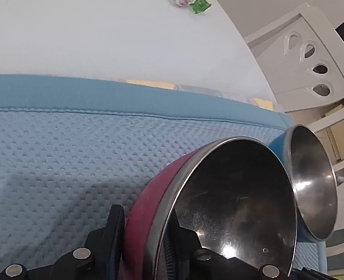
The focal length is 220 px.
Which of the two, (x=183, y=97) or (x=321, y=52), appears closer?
(x=183, y=97)

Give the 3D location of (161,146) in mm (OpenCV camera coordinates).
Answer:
(-9, 6, 183)

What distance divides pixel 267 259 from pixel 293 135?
0.125 meters

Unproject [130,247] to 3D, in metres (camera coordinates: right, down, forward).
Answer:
(-0.017, 0.046, 0.087)

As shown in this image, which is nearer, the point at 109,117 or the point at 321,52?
the point at 109,117

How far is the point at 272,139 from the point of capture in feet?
0.898

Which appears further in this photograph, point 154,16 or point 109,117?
point 154,16

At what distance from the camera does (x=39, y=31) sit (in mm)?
181

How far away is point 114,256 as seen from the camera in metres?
0.077

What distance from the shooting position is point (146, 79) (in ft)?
0.716

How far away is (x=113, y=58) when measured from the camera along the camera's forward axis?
21.0 centimetres

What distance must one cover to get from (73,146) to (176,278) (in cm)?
11.5

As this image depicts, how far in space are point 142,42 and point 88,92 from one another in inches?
4.39

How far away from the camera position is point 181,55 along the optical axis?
0.268m

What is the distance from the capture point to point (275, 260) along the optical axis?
133mm

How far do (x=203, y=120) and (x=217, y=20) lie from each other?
276 mm

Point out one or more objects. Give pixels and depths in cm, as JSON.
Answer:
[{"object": "white table", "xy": [34, 20], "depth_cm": 18.4}, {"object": "magenta-sided bowl", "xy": [231, 224], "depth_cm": 15.7}]

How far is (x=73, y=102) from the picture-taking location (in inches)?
6.27
